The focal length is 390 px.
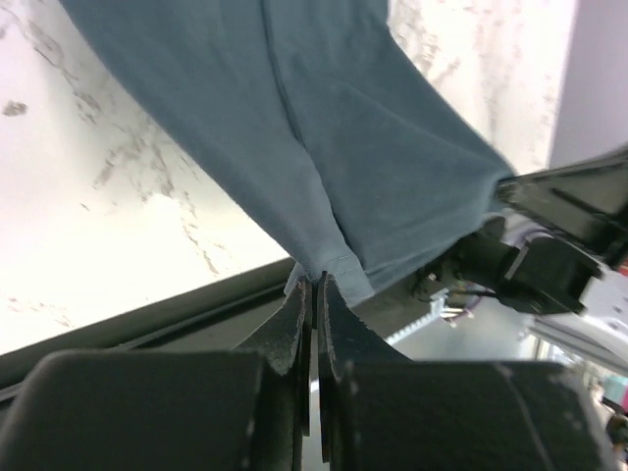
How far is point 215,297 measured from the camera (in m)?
0.315

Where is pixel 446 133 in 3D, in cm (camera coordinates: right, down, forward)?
(9.3, -7.5, 28.0)

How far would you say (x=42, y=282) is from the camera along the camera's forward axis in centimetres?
23.4

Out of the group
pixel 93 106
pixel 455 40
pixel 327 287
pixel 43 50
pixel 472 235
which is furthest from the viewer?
pixel 472 235

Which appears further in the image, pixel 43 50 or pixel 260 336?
pixel 43 50

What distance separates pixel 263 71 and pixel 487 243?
35.6cm

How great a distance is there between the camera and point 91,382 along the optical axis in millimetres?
33

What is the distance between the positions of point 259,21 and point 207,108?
0.258 ft

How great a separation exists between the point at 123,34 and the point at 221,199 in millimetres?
121

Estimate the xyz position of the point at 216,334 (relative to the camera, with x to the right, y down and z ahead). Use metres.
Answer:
(-0.086, 0.081, 0.320)

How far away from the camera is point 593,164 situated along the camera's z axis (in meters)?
0.245

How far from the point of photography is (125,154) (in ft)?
0.797

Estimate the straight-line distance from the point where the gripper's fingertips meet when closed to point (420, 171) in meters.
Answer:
0.157

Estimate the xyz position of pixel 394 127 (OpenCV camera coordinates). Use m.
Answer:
(0.056, -0.081, 0.284)

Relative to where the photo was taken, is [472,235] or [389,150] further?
[472,235]

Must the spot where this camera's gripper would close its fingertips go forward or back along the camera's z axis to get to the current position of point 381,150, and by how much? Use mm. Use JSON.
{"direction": "forward", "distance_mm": 130}

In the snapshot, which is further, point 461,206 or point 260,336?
point 461,206

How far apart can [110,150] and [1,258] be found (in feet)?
0.284

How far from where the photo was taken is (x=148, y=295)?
27.8 cm

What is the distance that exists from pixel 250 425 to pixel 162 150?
0.254m

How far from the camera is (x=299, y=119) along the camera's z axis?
0.929 ft

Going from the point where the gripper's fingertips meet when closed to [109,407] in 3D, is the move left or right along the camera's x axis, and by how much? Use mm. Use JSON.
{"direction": "left", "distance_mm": 16}

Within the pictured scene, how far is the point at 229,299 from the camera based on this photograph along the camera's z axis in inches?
12.78

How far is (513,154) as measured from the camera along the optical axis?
553 mm

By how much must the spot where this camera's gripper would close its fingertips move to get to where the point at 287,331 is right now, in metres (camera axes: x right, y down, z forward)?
(-0.006, 0.004, -0.058)

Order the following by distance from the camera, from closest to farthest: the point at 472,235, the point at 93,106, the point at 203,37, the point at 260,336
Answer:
1. the point at 260,336
2. the point at 93,106
3. the point at 203,37
4. the point at 472,235

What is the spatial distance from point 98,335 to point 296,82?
23.0cm
